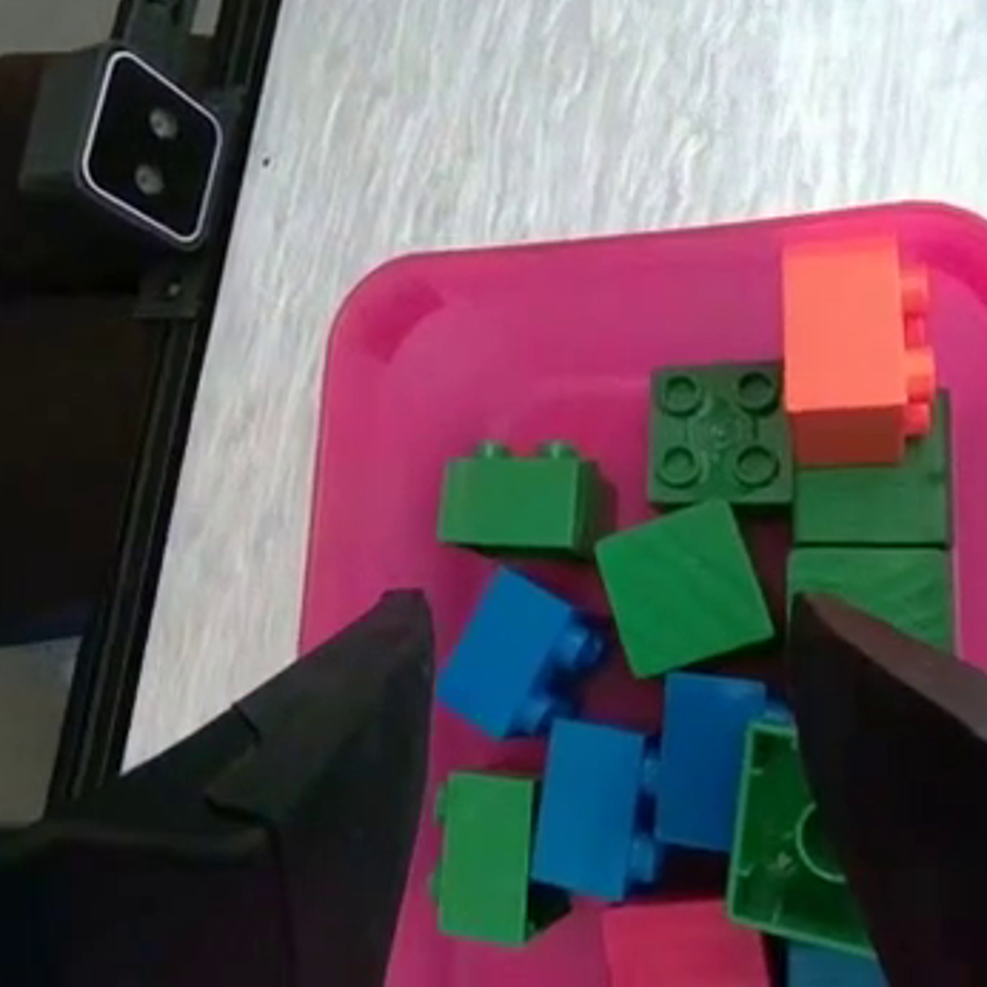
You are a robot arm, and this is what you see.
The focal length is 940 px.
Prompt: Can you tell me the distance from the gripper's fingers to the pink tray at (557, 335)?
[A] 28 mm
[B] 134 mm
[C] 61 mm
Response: B

